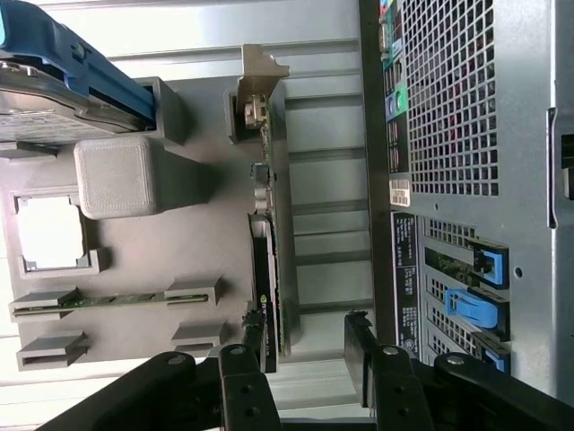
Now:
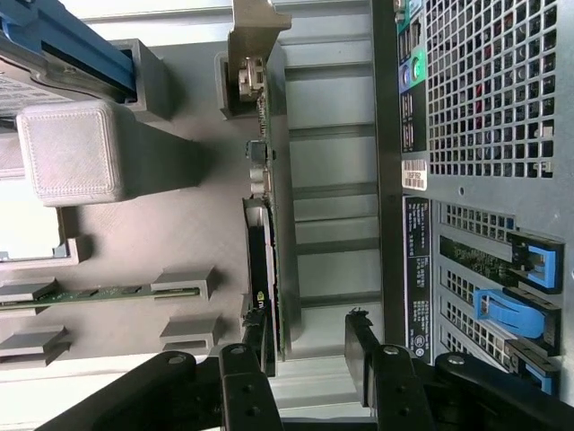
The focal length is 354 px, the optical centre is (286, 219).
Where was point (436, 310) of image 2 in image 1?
[423, 315]
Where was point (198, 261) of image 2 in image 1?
[206, 271]
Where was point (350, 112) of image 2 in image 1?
[343, 137]
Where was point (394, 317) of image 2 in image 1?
[385, 322]
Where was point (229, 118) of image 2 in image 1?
[235, 143]
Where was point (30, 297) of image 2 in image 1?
[56, 303]
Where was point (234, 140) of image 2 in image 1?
[240, 162]
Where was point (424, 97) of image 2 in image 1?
[406, 126]
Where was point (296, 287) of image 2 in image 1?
[295, 295]
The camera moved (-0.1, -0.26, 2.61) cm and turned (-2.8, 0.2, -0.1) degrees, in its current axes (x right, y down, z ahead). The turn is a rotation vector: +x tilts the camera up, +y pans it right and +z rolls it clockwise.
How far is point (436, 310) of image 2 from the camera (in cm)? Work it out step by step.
Match in image 1: (423, 315)
Lens distortion: small
Corrected for the turn = (423, 315) rotated by (2.8, -0.2, 0.1) degrees = (420, 297)
Disparity in x = 420 - 436 = -16 px
Pixels from centre = 420 - 286 = 134 px
Depth = (focal length * move right - pixels from centre * move ahead) / disparity = (354 * (-0.1) - 134 * 2.61) / (-16) = (-35.4 - 349.74) / (-16) = -385.14 / (-16) = 24.1 cm
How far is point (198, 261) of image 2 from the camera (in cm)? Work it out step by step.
Match in image 1: (206, 271)
Lens distortion: small
Corrected for the turn = (206, 271) rotated by (2.8, -0.2, 0.1) degrees = (205, 253)
Disparity in y = 253 - 261 = -8 px, too small to triangulate
Depth ≈ 24.6 cm
